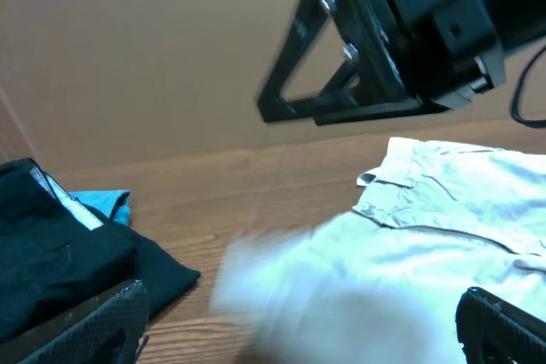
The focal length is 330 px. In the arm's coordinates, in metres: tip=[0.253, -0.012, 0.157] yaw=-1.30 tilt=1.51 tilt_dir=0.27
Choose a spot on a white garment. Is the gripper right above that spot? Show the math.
White garment: at (493, 218)
Where the gripper would land: below the image
Error right in the image: about 0.190 m
Error up in the image: about 0.216 m
Image right, in the arm's axes = (cos(yaw), sin(yaw)) = (cos(-1.30), sin(-1.30)) = (0.267, -0.964)
Image up, in the arm's axes = (-sin(yaw), cos(yaw)) = (0.964, 0.267)
Move = error right * image right + error up * image up = 0.190 * (0.267, -0.964) + 0.216 * (0.964, 0.267) = (0.259, -0.125) m
Target = tip + move = (0.253, -0.012) + (0.259, -0.125) = (0.512, -0.137) m
Distance to move = sqrt(0.259^2 + (-0.125)^2) = 0.288 m
Lined up (within 0.02 m)? 0.288 >= 0.02, so no
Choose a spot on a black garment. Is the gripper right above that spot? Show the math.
Black garment: at (54, 262)
Where the gripper would land: below the image
Error right in the image: about -0.215 m
Error up in the image: about 0.135 m
Image right, in the arm's axes = (cos(yaw), sin(yaw)) = (cos(-1.30), sin(-1.30)) = (0.267, -0.964)
Image up, in the arm's axes = (-sin(yaw), cos(yaw)) = (0.964, 0.267)
Move = error right * image right + error up * image up = -0.215 * (0.267, -0.964) + 0.135 * (0.964, 0.267) = (0.073, 0.243) m
Target = tip + move = (0.253, -0.012) + (0.073, 0.243) = (0.326, 0.231) m
Distance to move = sqrt(0.073^2 + 0.243^2) = 0.254 m
Lined up (within 0.02 m)? 0.254 >= 0.02, so no
